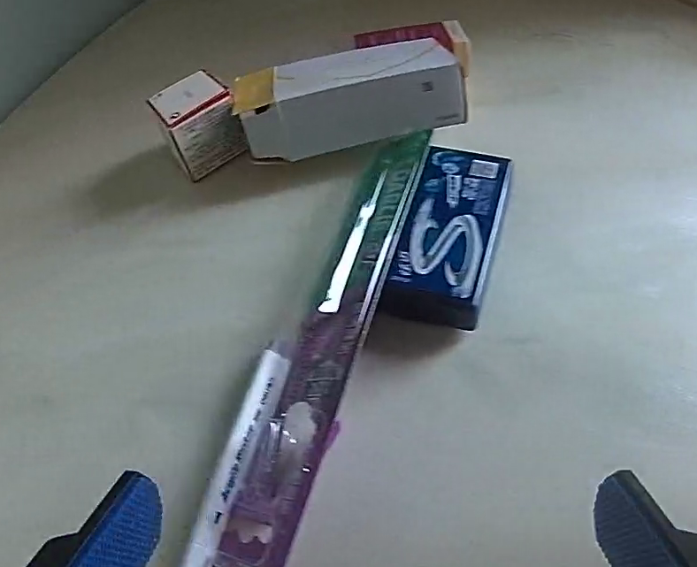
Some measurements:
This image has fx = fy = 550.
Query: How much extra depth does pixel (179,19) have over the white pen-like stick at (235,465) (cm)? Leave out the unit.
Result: 22.5
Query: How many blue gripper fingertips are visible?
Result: Two fingertips
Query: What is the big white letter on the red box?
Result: The box with the big white letter S is dark blue, not red.
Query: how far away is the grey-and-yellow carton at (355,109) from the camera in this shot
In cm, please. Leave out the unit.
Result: 26.4
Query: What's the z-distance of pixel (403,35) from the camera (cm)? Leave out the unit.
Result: 31.0
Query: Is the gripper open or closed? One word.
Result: Open
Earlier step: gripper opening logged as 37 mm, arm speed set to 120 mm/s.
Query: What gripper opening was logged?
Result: The logged gripper opening was 37 mm.
